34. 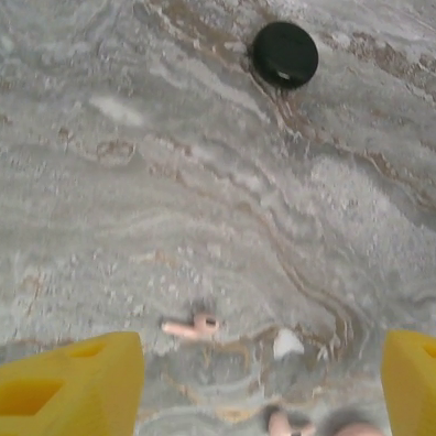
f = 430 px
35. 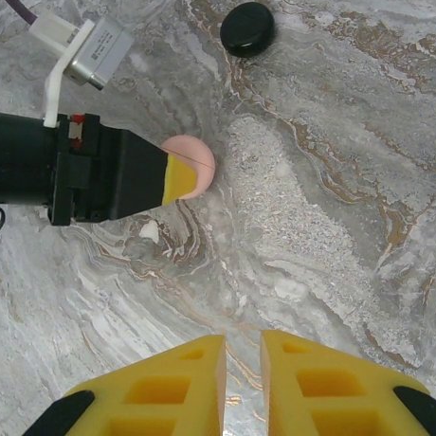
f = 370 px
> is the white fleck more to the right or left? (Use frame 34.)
right
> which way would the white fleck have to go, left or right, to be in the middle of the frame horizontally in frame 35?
right
